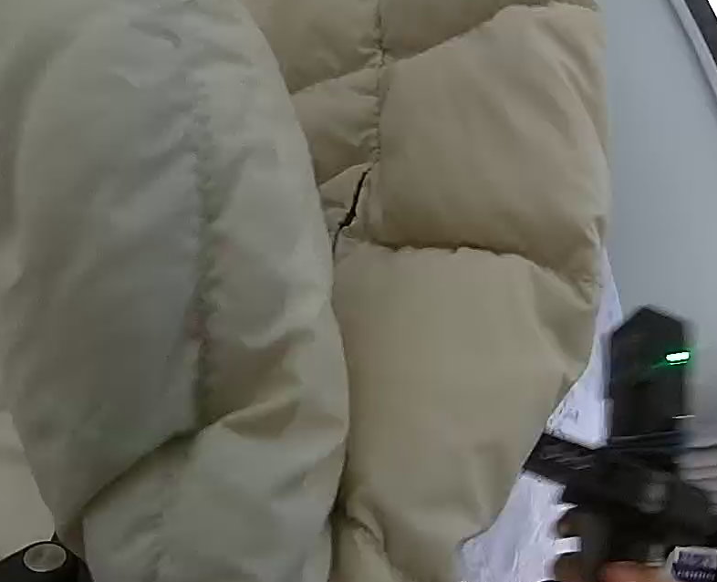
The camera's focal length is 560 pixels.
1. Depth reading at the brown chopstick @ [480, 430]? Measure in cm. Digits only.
not in view
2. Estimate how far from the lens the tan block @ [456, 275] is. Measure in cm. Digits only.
not in frame
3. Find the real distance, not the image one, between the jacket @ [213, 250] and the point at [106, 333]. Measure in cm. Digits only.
1.6
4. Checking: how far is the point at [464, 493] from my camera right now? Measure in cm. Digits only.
7.0
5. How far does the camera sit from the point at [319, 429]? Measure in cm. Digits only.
6.6
